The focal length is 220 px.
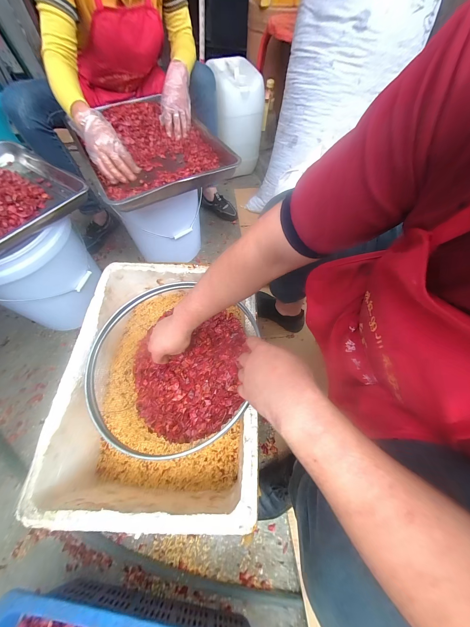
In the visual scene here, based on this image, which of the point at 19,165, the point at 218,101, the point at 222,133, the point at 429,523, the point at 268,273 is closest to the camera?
the point at 429,523

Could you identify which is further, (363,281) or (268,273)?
(363,281)

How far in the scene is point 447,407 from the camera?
209 mm

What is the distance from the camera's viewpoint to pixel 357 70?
79.5 centimetres

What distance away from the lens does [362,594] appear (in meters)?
0.203

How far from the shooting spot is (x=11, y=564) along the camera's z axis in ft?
1.800

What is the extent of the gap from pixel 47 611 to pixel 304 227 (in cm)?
77.6

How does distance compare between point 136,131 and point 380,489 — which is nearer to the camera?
point 380,489

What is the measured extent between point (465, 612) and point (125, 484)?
65.3cm

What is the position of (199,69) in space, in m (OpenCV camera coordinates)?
(-0.120, -0.826, 0.749)

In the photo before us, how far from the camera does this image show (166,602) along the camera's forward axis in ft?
1.707

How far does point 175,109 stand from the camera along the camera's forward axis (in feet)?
2.305

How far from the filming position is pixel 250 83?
0.942m

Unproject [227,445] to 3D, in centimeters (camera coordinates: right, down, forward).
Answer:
(-1.9, 34.1, 57.2)

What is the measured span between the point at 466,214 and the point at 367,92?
105.9cm

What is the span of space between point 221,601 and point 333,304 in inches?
30.09

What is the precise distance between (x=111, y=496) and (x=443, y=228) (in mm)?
695

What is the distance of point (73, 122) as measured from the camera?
545 mm

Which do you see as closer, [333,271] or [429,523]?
[429,523]

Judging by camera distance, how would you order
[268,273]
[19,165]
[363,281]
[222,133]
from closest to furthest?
1. [268,273]
2. [363,281]
3. [19,165]
4. [222,133]

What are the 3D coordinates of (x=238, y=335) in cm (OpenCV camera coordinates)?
(0.7, 5.4, 53.4)

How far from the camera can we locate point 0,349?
0.791 meters

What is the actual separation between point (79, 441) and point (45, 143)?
2.999ft
